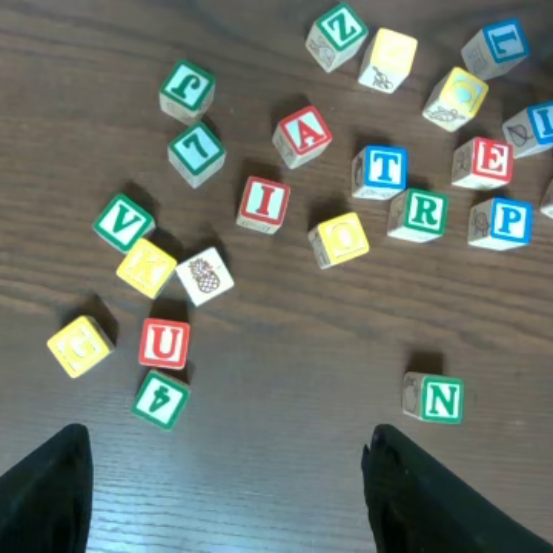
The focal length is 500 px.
[request] Sweeping your eyes across this photo in one direction, from which side, right or left, should you start so that the yellow-faced cube near column 148, row 266 is seen before the K-sided block near column 500, row 231?
[reply] left
[request] Suppose a bug flipped the camera feed horizontally. Would the K-sided block near column 500, row 231 then show up to the left or right of the yellow-faced cube near column 148, row 266?
[reply] left
